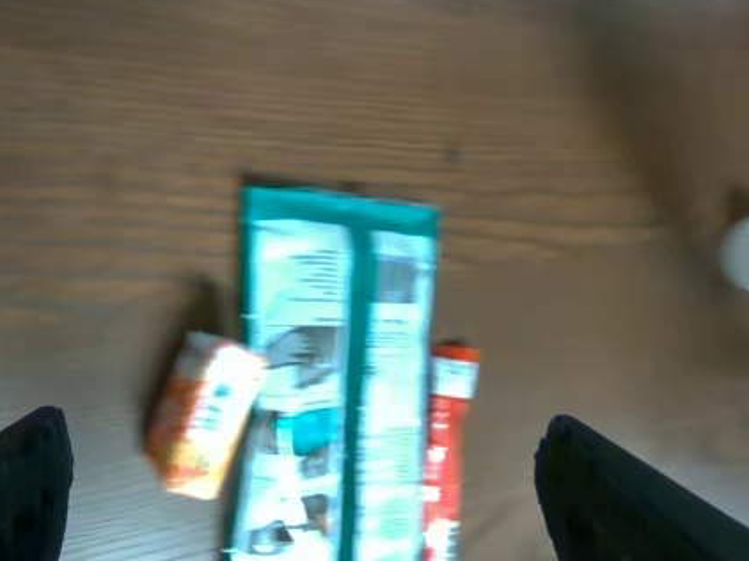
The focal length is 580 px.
What's the approach distance from the fingertips to the green packet? (in millimeters) Around 240 mm
Does the green packet appear on the left or right relative to the tool tip? Right
